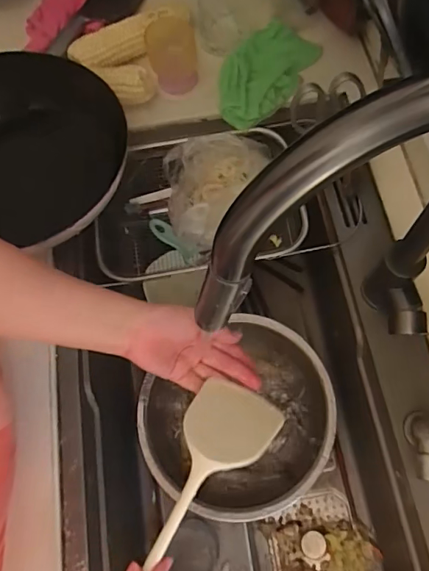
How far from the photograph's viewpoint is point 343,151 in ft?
0.71

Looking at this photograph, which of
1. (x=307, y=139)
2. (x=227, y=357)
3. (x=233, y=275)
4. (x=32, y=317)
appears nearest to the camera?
(x=307, y=139)

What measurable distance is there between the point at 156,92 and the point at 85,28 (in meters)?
0.17

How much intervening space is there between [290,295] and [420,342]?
0.27 m

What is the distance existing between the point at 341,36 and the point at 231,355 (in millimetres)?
550

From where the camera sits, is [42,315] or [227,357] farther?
[227,357]

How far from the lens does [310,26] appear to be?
735mm

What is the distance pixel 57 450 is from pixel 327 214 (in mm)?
456

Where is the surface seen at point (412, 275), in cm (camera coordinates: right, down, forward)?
(20.9, -1.2, 47.7)

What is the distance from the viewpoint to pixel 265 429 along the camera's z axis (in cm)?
47.8

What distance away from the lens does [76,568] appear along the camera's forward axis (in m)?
0.51

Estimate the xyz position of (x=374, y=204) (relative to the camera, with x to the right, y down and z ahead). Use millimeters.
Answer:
(218, -111, 615)

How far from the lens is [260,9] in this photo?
0.71m

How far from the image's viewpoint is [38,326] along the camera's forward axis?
1.468ft

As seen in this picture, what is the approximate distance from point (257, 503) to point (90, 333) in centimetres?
35.5

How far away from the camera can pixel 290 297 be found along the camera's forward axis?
794 mm

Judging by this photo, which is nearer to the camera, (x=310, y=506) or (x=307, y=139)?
(x=307, y=139)

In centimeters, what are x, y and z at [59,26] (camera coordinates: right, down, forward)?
(-23.6, -40.3, 72.4)

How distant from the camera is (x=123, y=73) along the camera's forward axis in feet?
2.16

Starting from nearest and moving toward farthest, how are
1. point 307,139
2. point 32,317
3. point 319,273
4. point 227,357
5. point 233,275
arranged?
point 307,139, point 233,275, point 32,317, point 227,357, point 319,273

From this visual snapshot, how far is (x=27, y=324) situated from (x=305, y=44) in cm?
58.8

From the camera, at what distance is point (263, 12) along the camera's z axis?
0.70 meters

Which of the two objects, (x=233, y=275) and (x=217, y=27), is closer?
(x=233, y=275)
